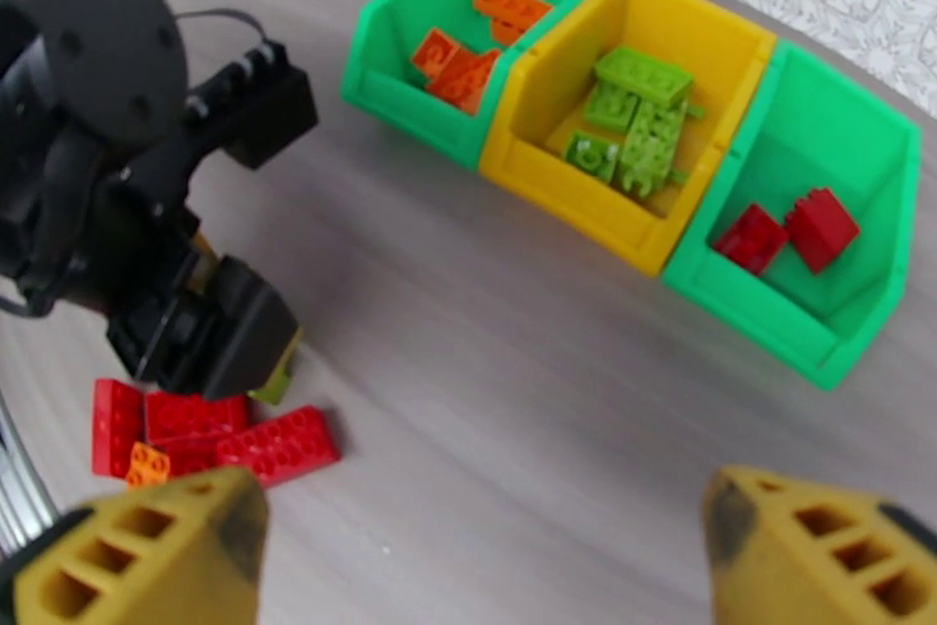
Measured left/right from the fingertips, the yellow bin at pixel (655, 17) sits 11.4 centimetres to the right.
In its own frame, the gripper should go toward the green bin at pixel (815, 130) by 22.6 centimetres to the right and 0.9 centimetres up.
Right now, the red lego at pixel (821, 227) is 27.4 centimetres from the gripper tips.
The green bin at pixel (815, 130) lies ahead of the gripper tips, along the gripper axis, by 25.7 centimetres.
